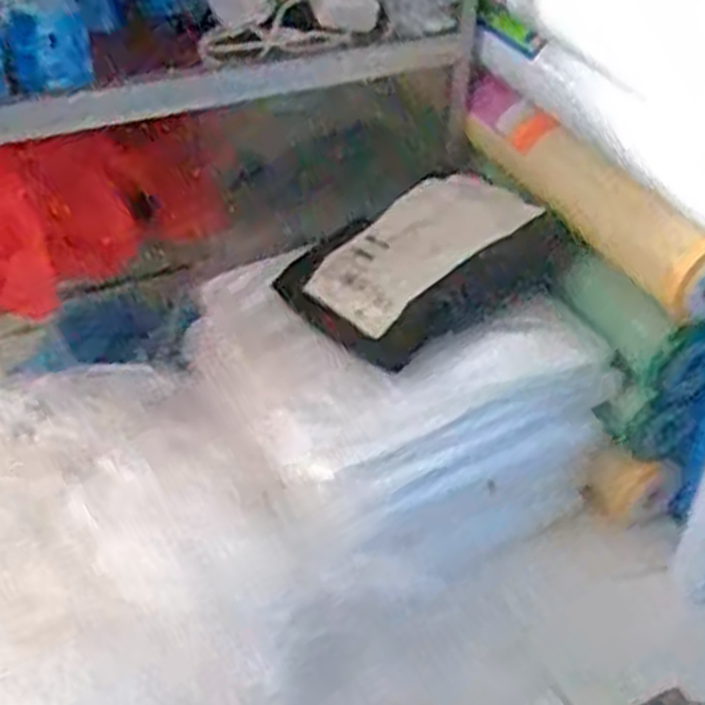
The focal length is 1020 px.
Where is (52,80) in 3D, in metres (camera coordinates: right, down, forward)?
(-0.210, -0.192, 0.749)

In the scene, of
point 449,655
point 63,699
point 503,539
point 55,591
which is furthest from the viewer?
point 503,539

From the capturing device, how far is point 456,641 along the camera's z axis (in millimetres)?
715

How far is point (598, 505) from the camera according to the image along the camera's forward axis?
854 millimetres

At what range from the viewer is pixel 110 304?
3.126 feet

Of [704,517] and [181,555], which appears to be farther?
[704,517]

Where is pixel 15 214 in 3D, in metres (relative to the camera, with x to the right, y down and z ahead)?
(-0.258, -0.106, 0.815)

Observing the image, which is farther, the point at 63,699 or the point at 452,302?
the point at 452,302

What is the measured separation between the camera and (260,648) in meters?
0.610

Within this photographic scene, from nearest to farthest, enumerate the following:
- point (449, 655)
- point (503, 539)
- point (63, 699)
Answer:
point (63, 699)
point (449, 655)
point (503, 539)

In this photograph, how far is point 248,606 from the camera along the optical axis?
2.055 feet

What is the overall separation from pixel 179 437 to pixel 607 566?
1.258ft

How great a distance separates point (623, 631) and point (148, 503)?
0.415 meters

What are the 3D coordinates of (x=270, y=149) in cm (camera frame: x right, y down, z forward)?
(-6.7, -16.8, 85.8)

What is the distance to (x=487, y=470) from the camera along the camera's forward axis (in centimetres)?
75.7

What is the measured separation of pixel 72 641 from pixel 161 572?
0.210 ft

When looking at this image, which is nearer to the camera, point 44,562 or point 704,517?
point 44,562

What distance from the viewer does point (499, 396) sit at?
753 millimetres

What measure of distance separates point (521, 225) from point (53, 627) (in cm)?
44.2

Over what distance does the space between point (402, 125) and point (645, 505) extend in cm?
39.2

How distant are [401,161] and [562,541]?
14.42 inches

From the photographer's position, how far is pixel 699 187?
0.817 meters

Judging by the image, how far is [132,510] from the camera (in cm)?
65.8
